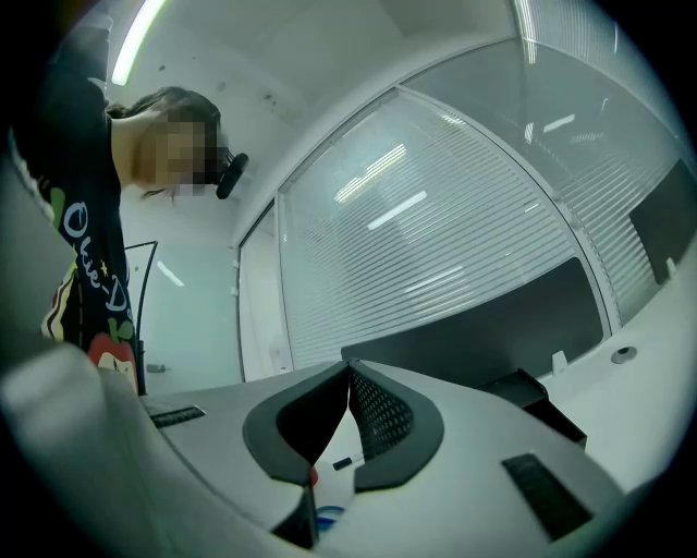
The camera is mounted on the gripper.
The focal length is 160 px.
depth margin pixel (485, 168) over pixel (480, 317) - 6.0 cm
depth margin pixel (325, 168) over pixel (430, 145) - 40.3 cm
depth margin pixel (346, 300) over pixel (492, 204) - 26.8 cm
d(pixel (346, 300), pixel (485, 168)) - 70.8 cm
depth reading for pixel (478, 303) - 38.5 cm
